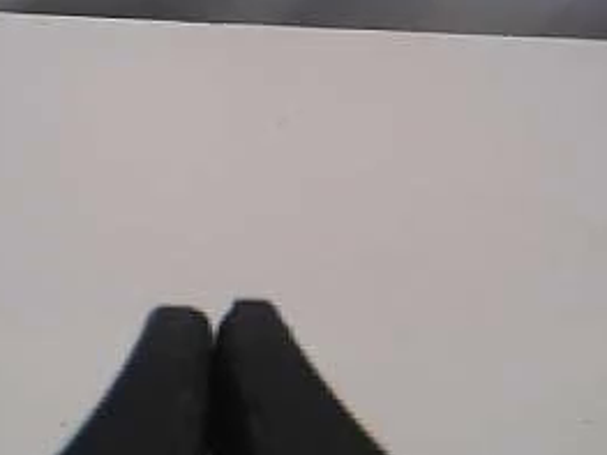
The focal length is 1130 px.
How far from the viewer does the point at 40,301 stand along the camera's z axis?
45.3 centimetres

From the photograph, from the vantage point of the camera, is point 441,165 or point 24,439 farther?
point 441,165

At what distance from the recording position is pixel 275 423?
0.091 meters

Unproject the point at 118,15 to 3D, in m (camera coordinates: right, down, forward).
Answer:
(-0.144, -0.166, 0.872)

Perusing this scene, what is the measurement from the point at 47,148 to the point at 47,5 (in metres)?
0.341

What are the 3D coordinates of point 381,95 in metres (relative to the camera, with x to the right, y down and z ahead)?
(0.044, -0.073, 0.635)

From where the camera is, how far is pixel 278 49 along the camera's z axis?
67.7 cm

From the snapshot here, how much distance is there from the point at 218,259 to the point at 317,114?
149mm

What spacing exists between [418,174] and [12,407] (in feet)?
0.805

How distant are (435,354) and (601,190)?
165 mm

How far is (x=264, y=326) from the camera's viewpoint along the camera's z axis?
0.112 metres

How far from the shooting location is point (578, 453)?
1.362ft

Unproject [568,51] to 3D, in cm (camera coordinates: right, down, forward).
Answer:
(16.2, -10.8, 70.9)

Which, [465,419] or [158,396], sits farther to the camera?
[465,419]

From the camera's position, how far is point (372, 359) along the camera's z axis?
0.445 m

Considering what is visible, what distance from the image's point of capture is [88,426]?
0.090m

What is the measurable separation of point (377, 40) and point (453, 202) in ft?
0.605

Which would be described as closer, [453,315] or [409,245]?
[453,315]

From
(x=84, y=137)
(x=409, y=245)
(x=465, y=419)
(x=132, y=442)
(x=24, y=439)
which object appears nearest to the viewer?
(x=132, y=442)

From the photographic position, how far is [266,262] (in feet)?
1.613

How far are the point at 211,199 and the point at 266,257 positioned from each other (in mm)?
52

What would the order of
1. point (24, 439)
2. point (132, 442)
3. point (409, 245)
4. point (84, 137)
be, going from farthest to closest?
point (84, 137) > point (409, 245) > point (24, 439) > point (132, 442)

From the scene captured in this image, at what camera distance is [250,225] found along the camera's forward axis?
0.514 metres
